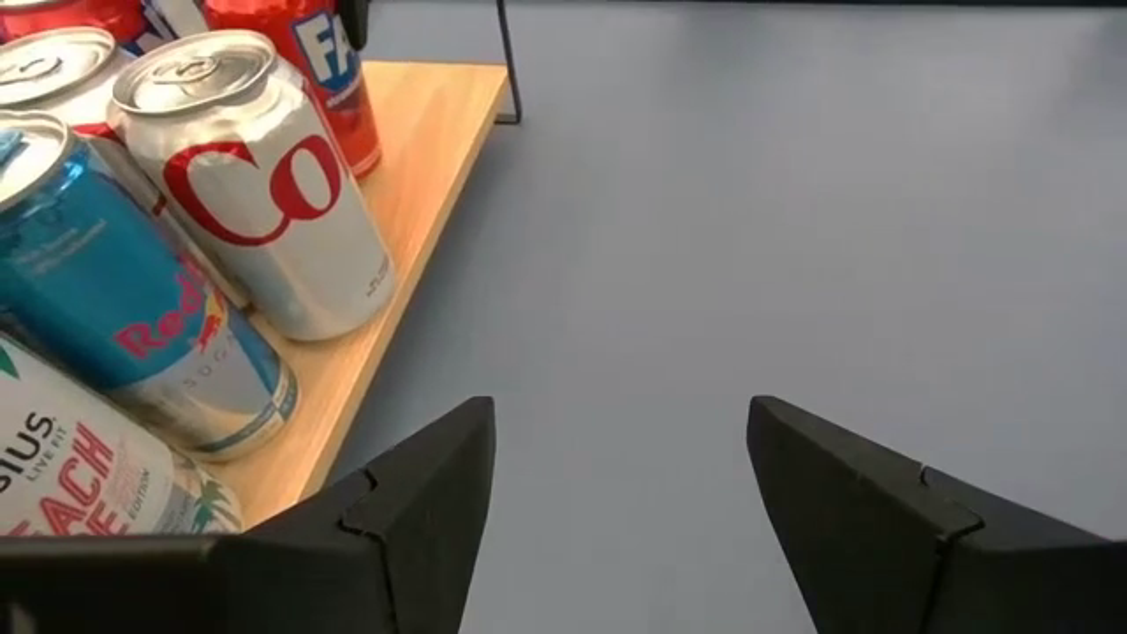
the silver can at pixel <265, 185> width across ... 6.4 centimetres.
which nearer the silver can at pixel <265, 185> vs the blue can at pixel <122, 289> ... The blue can.
